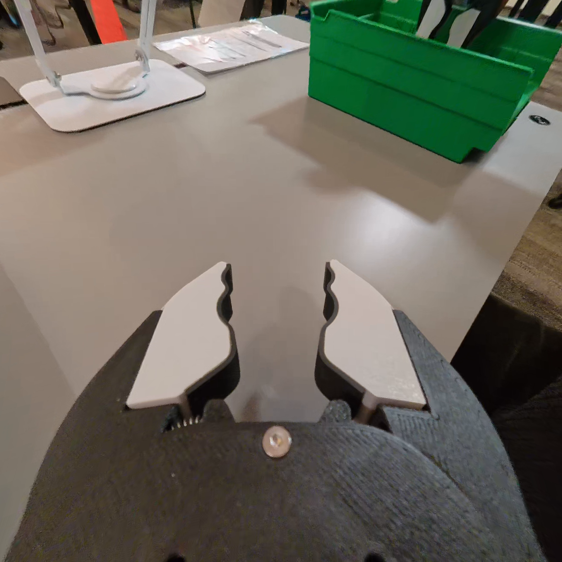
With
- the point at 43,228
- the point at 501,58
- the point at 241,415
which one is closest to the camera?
the point at 241,415

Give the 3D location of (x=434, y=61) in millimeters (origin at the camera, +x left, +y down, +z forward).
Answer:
(-175, -250, 269)

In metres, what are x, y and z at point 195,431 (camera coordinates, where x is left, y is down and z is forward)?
(0.019, 0.033, 0.052)

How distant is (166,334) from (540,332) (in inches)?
15.08

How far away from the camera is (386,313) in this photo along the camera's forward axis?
0.291ft

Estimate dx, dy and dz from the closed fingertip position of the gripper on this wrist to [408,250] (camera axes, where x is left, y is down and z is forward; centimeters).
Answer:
(-12.7, -2.0, 9.0)

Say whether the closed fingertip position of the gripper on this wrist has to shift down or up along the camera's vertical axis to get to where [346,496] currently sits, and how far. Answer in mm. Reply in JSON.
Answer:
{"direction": "down", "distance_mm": 49}

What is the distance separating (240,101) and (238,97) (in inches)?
0.57

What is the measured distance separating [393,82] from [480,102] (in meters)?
0.106

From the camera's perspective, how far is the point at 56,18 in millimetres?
2642

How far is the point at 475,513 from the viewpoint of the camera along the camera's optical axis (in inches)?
1.59

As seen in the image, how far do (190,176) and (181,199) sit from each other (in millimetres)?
40

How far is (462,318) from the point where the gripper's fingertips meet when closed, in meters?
0.167

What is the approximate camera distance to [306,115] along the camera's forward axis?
0.366m

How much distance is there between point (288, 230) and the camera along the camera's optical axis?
238 mm

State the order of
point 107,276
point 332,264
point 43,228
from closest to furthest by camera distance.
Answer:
point 332,264 → point 107,276 → point 43,228

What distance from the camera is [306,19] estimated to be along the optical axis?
7.532 ft

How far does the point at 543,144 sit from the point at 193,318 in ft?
1.861

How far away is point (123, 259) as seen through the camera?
206 millimetres

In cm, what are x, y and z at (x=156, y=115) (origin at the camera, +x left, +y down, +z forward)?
(17.8, -23.6, 33.6)

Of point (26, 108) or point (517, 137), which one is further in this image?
point (517, 137)

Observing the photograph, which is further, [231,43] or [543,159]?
[231,43]

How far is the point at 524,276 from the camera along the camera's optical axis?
114.8 centimetres

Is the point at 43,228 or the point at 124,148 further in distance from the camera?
the point at 124,148

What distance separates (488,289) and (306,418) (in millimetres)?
201

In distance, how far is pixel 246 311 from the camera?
0.618ft

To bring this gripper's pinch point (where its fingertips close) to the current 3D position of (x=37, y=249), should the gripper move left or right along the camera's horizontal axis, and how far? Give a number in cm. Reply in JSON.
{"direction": "left", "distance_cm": 21.1}
